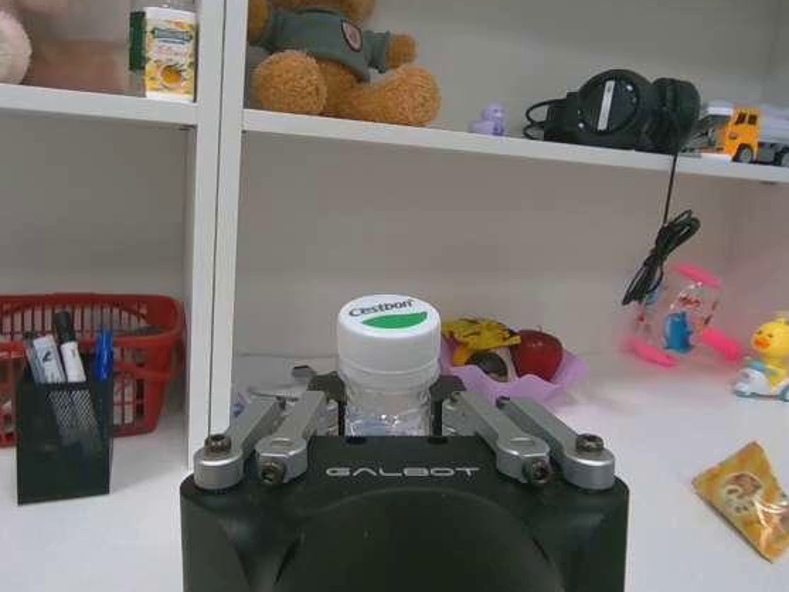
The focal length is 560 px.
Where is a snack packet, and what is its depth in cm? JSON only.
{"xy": [751, 490], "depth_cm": 51.1}
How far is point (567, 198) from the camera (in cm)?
90.3
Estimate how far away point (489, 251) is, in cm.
87.6
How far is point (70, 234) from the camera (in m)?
0.68
